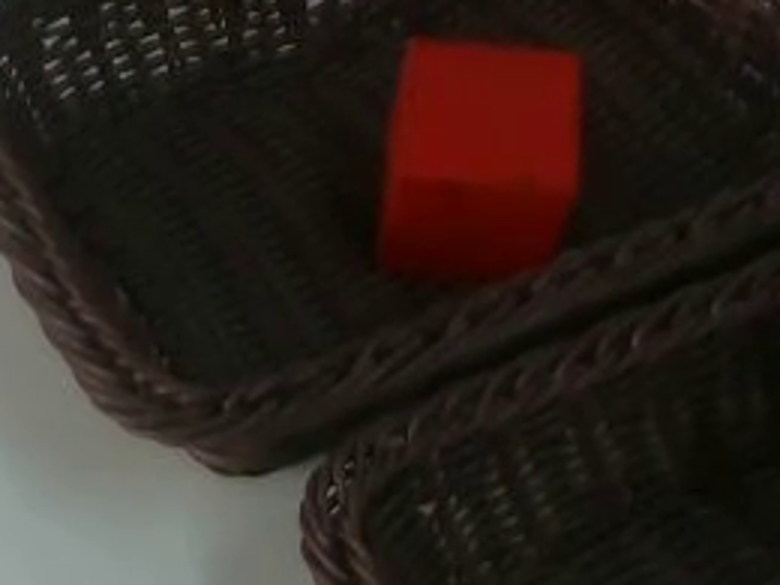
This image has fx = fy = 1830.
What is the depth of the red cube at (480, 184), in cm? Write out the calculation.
True span ≈ 6.5 cm
Edge pixels: (471, 276), (496, 47)
Span in pixels = √((496 − 471)² + (276 − 47)²) = 230 px
Depth = focal length × true span ÷ span in pixels = 1830 × 6.5 ÷ 230 = 51.7 cm
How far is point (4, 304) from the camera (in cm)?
57.3
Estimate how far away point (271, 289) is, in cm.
55.2
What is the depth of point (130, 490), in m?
0.533
